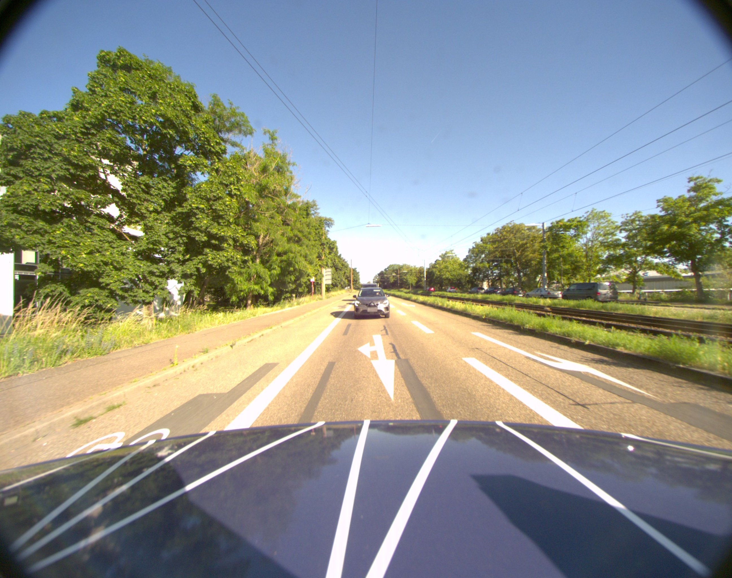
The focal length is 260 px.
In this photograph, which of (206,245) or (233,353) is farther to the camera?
(206,245)

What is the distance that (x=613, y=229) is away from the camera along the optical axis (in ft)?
113

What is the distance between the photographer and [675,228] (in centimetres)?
1944

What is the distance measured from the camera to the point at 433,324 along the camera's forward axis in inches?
450

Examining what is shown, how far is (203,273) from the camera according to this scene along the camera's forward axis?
10.9 m

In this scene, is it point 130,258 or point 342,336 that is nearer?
point 342,336

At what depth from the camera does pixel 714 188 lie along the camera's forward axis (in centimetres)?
2056

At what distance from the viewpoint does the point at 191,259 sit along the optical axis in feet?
37.4

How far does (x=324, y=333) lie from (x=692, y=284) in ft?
114

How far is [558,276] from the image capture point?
149ft

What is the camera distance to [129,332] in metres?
7.20

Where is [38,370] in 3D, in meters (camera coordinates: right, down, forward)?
(-6.47, 1.54, 5.06)

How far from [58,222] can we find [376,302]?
14539mm

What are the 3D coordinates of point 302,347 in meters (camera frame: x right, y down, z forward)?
(-1.91, 1.62, 7.48)

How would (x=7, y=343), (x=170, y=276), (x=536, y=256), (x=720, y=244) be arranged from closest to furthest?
1. (x=7, y=343)
2. (x=170, y=276)
3. (x=720, y=244)
4. (x=536, y=256)

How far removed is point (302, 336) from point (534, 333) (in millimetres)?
7578

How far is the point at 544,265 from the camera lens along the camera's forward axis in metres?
38.9

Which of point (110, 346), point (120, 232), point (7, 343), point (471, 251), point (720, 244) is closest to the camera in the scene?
point (7, 343)

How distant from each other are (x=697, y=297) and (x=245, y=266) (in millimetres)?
34472

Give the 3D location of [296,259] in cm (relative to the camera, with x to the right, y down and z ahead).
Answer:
(-473, -216, 1709)

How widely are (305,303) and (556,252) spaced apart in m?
40.9

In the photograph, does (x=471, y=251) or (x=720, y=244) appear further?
(x=471, y=251)

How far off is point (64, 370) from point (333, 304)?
21.5 meters
